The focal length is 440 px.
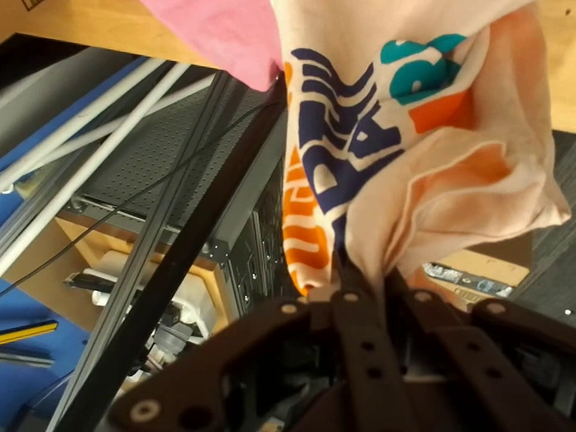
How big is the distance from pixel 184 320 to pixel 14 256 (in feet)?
1.739

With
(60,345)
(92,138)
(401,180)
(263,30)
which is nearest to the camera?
(401,180)

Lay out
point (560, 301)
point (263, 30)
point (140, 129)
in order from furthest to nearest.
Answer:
1. point (560, 301)
2. point (140, 129)
3. point (263, 30)

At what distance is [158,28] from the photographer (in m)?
0.674

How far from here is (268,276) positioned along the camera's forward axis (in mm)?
1723

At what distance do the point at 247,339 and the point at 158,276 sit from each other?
31.6 cm

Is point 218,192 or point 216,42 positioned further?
point 216,42

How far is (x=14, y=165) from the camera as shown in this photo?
105.7 cm

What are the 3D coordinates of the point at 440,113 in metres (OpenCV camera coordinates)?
(0.057, -0.038, 0.165)

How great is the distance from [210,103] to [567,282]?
6.615 feet

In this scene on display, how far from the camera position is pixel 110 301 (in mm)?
1013

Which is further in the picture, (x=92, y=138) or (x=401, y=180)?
(x=92, y=138)

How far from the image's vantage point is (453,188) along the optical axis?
149 millimetres

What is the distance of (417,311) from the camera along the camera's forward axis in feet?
0.399

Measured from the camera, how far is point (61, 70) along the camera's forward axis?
137.7 centimetres

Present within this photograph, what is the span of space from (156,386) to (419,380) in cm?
5.6

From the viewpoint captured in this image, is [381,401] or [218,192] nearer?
[381,401]

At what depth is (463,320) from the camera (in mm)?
123

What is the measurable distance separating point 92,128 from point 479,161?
136.0 centimetres

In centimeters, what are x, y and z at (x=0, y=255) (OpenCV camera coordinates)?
(-83.7, 11.5, 126.8)

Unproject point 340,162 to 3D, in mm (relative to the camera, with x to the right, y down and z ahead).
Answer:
(20, -21, 171)

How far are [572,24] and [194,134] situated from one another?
95.5 centimetres

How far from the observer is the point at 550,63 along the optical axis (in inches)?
19.84
